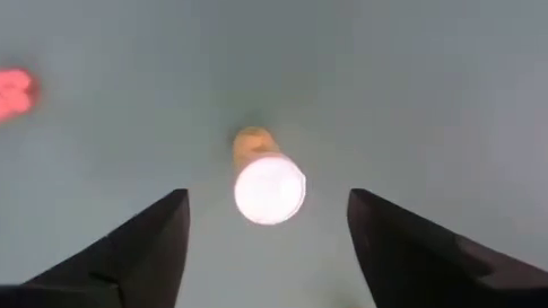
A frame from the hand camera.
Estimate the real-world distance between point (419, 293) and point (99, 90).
15.9 centimetres.
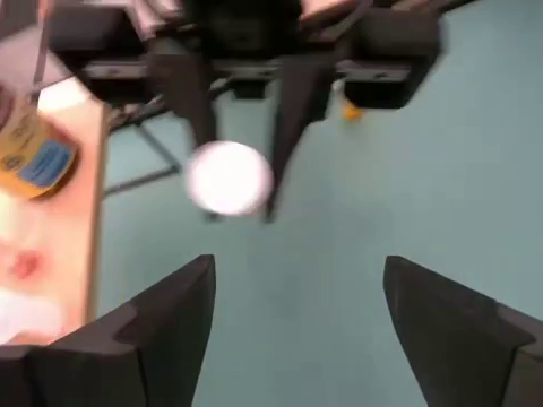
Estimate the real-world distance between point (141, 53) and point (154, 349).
16.4 centimetres.
